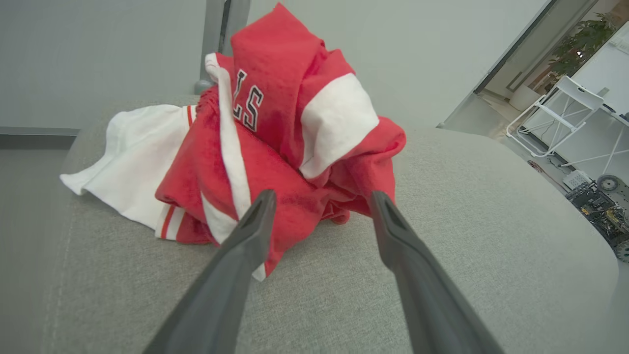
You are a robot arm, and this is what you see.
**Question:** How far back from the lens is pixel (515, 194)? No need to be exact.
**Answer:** In camera coordinates, pixel (515, 194) has a depth of 47 cm.

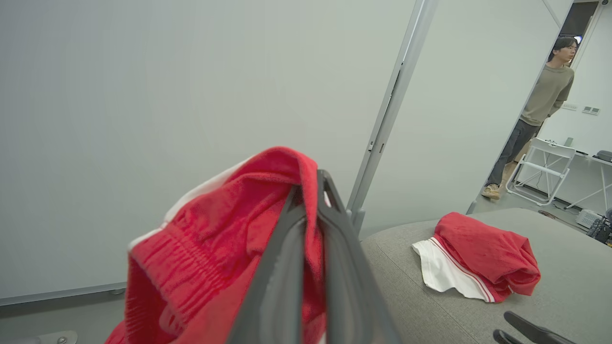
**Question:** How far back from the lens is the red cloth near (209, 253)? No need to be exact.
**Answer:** In camera coordinates, the red cloth near (209, 253) has a depth of 10 cm.

